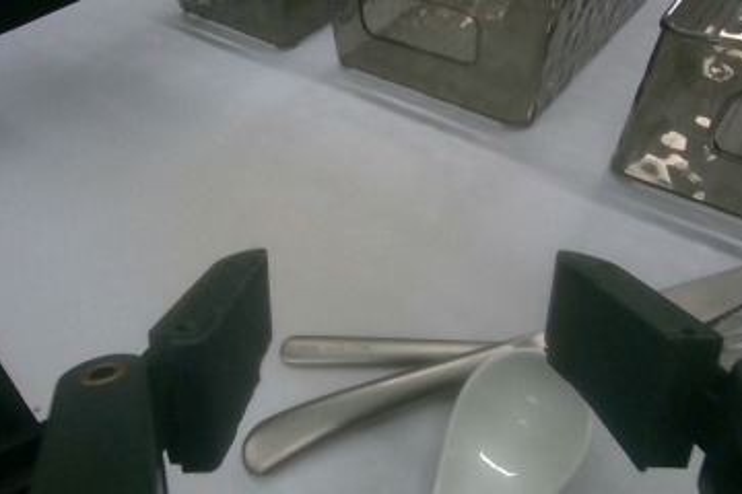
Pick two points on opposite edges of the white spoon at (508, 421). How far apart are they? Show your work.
Real span ~ 4.7 cm
Edge pixels: (450, 421), (590, 421)
Span in pixels = 590 - 450 = 140 px
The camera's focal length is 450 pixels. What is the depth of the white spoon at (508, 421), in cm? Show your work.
Distance = focal length * real span / span in pixels = 450 * 4.7 / 140 = 15.1 cm
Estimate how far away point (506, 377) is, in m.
0.16
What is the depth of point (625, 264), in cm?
20.0
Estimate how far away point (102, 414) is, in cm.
5.6
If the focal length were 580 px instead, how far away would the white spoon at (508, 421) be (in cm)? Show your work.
Distance = focal length * real span / span in pixels = 580 * 4.7 / 140 = 19.5 cm
